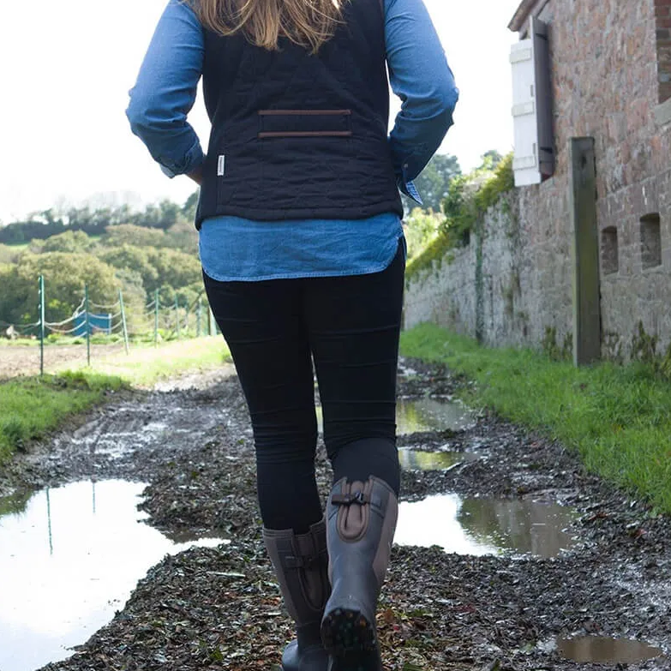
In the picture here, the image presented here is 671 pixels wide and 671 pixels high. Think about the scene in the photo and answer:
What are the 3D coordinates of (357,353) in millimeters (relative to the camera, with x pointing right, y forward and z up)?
(48, 2076, -39)

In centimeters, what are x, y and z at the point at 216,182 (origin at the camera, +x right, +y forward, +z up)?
(-26, 207, 33)

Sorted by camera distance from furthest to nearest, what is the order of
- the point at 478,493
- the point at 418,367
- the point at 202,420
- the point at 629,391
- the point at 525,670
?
the point at 418,367 → the point at 202,420 → the point at 629,391 → the point at 478,493 → the point at 525,670

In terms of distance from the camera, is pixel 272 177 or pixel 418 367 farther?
pixel 418 367

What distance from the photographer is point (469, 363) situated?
43.2 feet

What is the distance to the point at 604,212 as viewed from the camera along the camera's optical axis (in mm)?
9923

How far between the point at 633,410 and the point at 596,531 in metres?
2.59

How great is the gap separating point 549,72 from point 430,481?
8.03 m

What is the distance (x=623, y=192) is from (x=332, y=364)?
7.81 m

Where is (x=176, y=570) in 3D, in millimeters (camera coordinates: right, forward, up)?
(-611, 3685, -898)

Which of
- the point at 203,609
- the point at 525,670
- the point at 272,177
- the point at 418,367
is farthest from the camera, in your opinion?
the point at 418,367

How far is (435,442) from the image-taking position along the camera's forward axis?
7345 millimetres

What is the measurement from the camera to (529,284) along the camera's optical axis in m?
13.3

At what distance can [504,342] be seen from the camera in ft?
49.5

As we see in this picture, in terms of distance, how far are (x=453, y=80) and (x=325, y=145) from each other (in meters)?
0.33

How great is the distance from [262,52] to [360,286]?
1.81ft

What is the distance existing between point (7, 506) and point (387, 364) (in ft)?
14.0

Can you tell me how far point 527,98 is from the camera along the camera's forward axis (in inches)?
490

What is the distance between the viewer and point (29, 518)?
5380mm

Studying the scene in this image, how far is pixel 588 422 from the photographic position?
21.8ft

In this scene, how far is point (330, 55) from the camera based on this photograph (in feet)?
6.82

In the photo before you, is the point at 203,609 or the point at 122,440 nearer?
the point at 203,609

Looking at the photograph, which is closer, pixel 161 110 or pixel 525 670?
pixel 161 110
